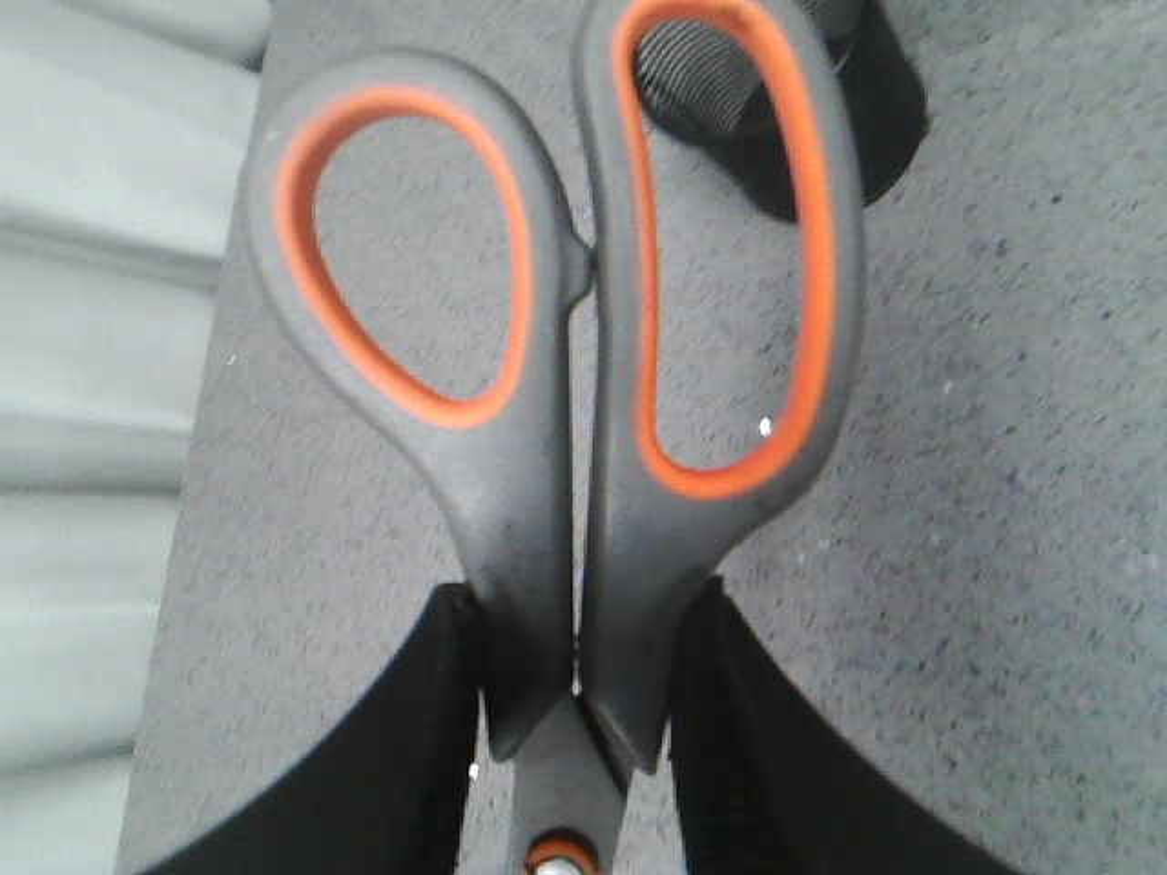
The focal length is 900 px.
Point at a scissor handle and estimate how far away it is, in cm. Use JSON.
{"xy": [666, 518], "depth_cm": 11.3}
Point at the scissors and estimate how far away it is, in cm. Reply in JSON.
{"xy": [580, 710], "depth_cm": 12.0}
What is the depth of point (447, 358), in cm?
47.8
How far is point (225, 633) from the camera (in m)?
0.533
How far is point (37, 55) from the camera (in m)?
0.484
